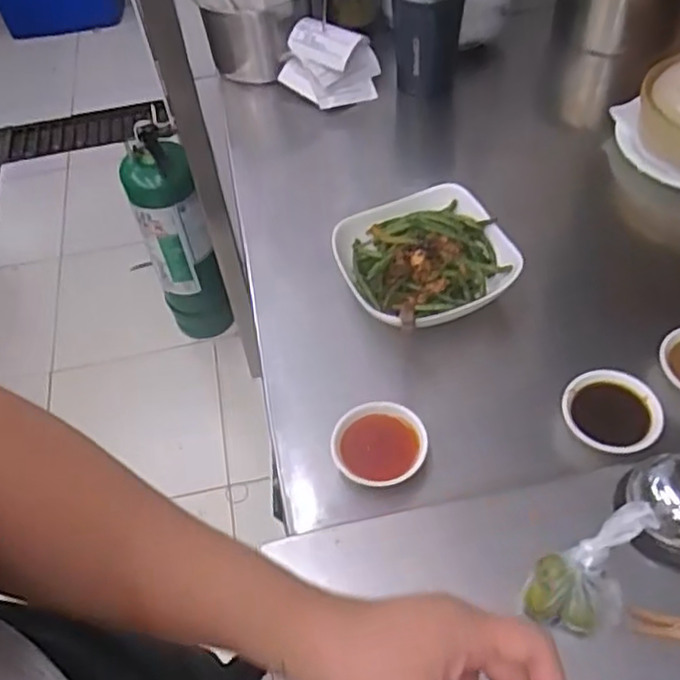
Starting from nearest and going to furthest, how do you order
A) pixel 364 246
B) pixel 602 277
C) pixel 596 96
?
1. pixel 364 246
2. pixel 602 277
3. pixel 596 96

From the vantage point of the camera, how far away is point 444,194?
67.2 cm

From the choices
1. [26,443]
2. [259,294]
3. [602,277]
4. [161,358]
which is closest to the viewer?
[26,443]

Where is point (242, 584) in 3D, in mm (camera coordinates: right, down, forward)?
(-48, 120, 339)

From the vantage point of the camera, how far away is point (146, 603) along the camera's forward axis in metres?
0.331

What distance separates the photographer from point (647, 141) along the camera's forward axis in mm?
707

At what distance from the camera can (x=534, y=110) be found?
3.164 ft

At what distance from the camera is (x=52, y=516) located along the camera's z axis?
328 millimetres

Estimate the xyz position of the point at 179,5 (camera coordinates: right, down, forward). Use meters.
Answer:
(-0.215, -0.448, 0.924)

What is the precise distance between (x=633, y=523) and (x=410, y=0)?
0.596m

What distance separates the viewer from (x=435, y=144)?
933 millimetres

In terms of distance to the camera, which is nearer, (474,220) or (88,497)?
(88,497)

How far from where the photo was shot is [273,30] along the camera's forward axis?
0.840 m

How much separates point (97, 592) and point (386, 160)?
0.752m

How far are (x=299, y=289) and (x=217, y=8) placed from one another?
0.443m

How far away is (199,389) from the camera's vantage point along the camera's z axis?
1.726m

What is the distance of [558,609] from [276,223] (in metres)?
0.775

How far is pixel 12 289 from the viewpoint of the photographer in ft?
6.441

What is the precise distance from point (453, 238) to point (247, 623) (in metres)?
0.413

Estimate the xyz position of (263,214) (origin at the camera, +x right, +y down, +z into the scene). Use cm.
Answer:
(-12.1, -19.8, 108.9)

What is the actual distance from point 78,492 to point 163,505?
0.133 feet

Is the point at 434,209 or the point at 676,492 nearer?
the point at 676,492

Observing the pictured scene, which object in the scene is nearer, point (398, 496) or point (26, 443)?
point (26, 443)
